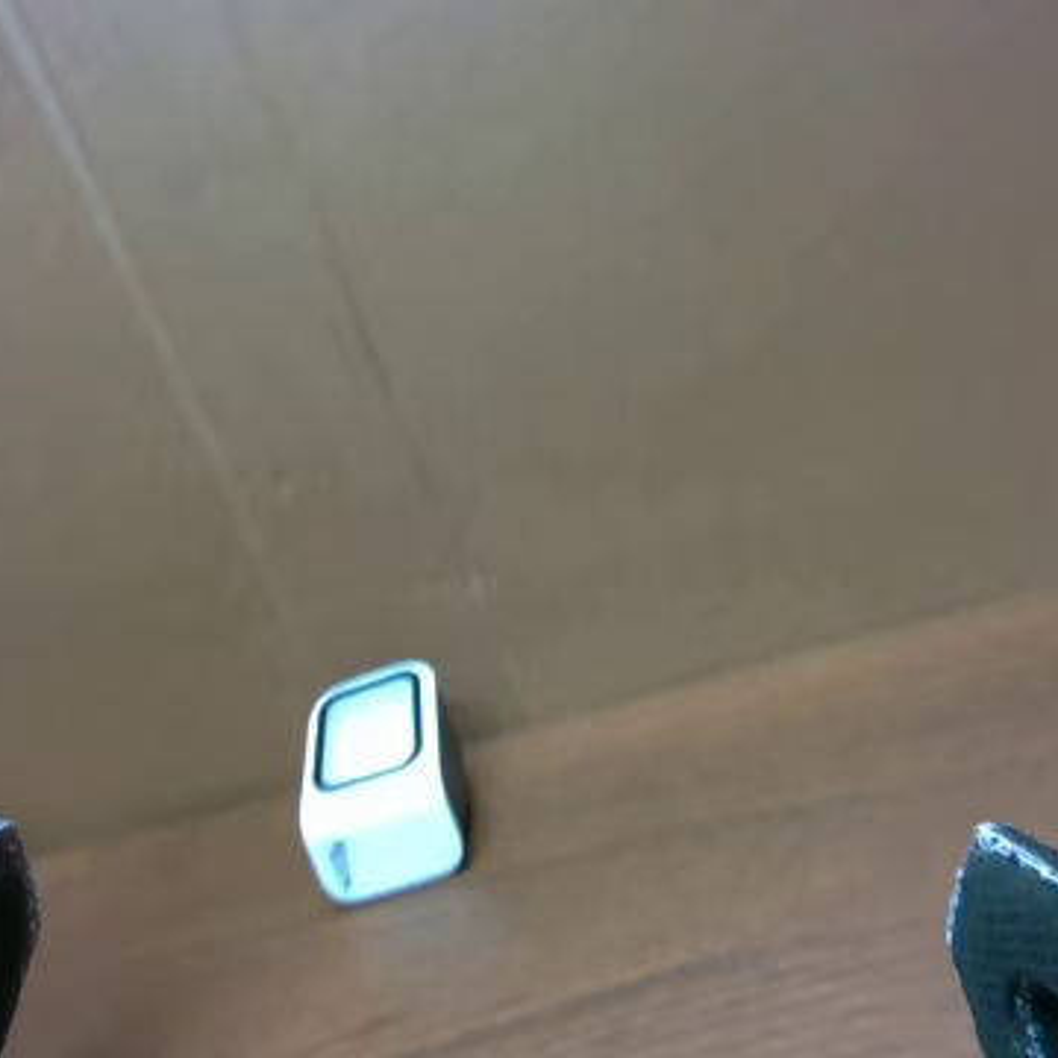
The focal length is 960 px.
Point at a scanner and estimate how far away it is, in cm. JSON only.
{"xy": [377, 786], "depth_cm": 54.9}
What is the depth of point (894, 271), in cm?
55.2
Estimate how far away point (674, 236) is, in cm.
56.7
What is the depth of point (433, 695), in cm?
59.5
